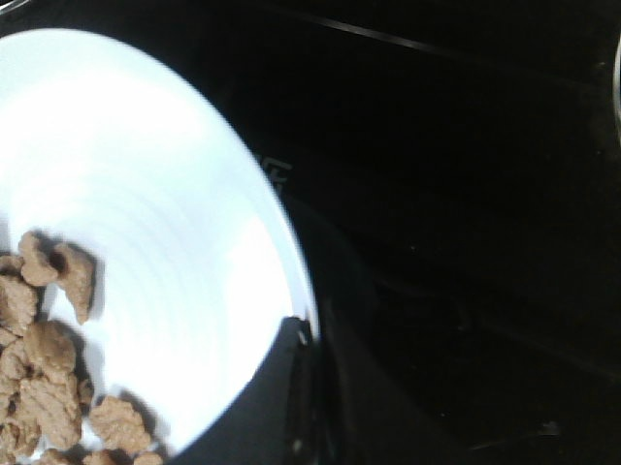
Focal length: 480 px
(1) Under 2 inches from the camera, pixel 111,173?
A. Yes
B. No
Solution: B. No
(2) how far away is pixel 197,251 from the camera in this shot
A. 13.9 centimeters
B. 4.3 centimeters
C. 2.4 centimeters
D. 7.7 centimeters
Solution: A. 13.9 centimeters
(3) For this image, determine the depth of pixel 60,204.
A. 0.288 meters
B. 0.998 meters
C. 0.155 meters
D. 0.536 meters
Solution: C. 0.155 meters
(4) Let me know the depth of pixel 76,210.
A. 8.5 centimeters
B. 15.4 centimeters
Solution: B. 15.4 centimeters
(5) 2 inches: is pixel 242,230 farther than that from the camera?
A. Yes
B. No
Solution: A. Yes
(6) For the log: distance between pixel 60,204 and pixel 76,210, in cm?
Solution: 0.6 centimeters.
